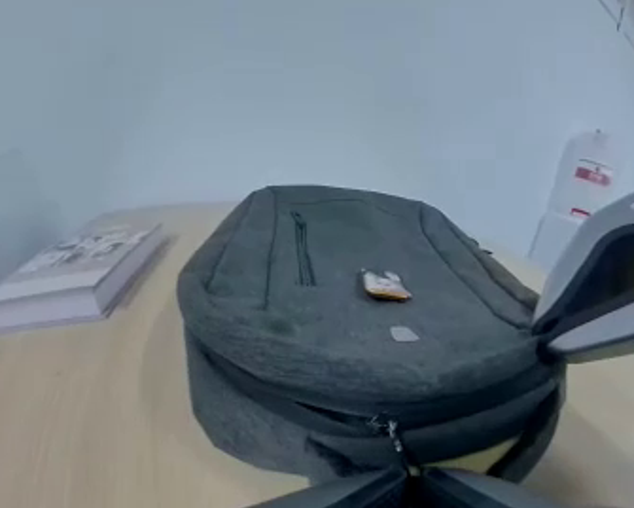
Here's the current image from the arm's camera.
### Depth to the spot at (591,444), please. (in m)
about 0.116 m

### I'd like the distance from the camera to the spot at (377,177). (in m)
about 0.968 m

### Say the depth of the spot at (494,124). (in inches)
about 38.2 in

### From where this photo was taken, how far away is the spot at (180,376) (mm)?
about 204 mm

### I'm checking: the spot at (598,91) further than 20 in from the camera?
yep

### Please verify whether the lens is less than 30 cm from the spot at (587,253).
yep

